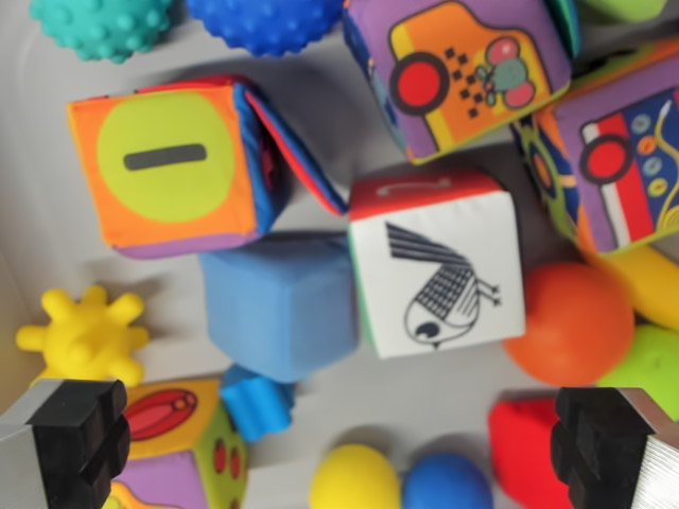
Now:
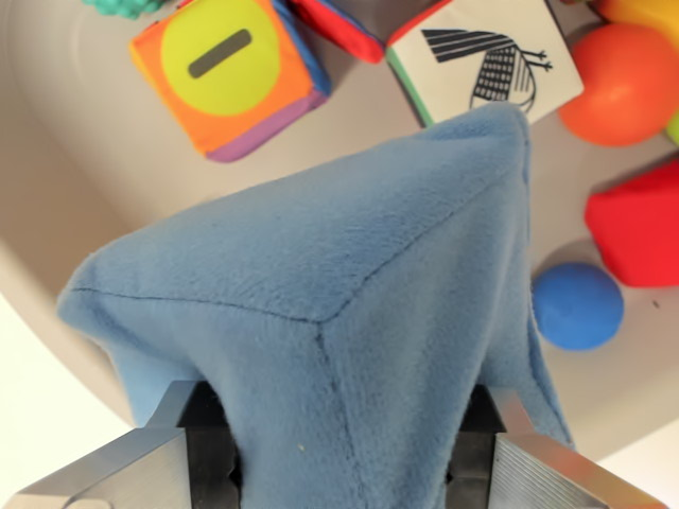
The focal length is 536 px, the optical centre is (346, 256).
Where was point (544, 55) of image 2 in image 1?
[497, 290]
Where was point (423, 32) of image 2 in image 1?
[386, 224]
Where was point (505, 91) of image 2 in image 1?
[447, 308]
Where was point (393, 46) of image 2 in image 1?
[351, 223]
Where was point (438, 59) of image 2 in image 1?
[392, 254]
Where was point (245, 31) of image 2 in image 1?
[202, 147]
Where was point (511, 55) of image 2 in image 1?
[465, 278]
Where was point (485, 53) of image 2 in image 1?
[440, 266]
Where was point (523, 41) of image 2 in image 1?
[481, 270]
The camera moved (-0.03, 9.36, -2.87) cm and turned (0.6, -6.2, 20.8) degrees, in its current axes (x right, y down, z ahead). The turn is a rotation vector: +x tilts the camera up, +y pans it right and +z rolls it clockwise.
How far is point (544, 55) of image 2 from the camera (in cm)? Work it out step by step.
In image 1: (497, 290)
Lens distortion: small
Corrected for the turn = (497, 290) rotated by (-0.6, 6.2, -20.8) degrees = (564, 228)
Shift in y = 228 − 55 = 173 px
Pixels from centre = 228 − 256 = -28 px
Depth = (focal length × move down − pixels from centre × move ahead) / shift = (536 × 9.36 − (-28) × (-2.87)) / 173 = (5016.96 − 80.36) / 173 = 4936.6 / 173 = 28.5 cm
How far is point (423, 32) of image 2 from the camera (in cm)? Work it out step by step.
In image 1: (386, 224)
Lens distortion: small
Corrected for the turn = (386, 224) rotated by (-0.6, 6.2, -20.8) degrees = (430, 206)
Shift in y = 206 − 32 = 174 px
Pixels from centre = 206 − 256 = -50 px
Depth = (focal length × move down − pixels from centre × move ahead) / shift = (536 × 9.36 − (-50) × (-2.87)) / 174 = (5016.96 − 143.5) / 174 = 4873.46 / 174 = 28.0 cm
